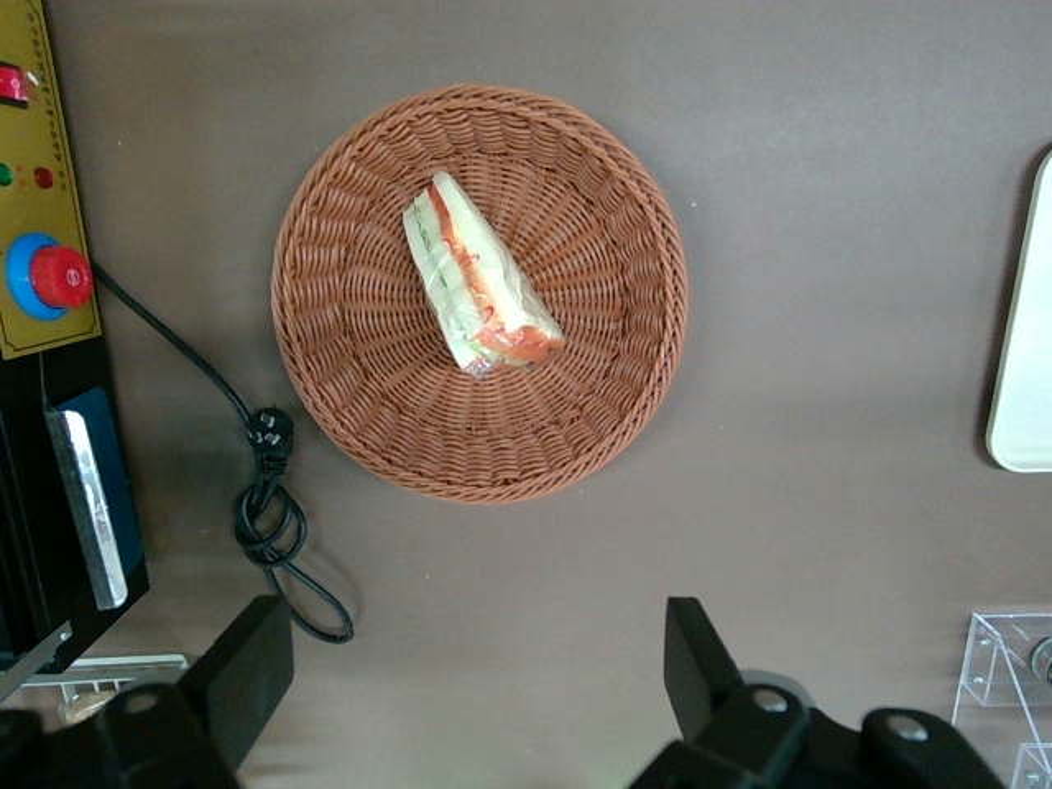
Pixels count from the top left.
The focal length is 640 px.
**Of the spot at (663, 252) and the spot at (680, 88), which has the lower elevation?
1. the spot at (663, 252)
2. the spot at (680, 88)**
2

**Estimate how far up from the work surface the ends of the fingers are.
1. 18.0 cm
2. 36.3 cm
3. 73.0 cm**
2

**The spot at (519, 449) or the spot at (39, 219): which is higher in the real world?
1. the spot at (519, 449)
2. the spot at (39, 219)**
2

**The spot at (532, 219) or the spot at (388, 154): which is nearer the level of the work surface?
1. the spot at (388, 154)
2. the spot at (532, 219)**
2

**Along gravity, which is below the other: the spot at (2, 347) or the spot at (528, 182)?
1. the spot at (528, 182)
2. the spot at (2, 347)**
1

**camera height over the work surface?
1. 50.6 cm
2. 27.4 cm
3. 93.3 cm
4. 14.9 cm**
1

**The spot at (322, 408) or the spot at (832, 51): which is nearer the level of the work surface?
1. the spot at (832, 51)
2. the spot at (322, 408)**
1

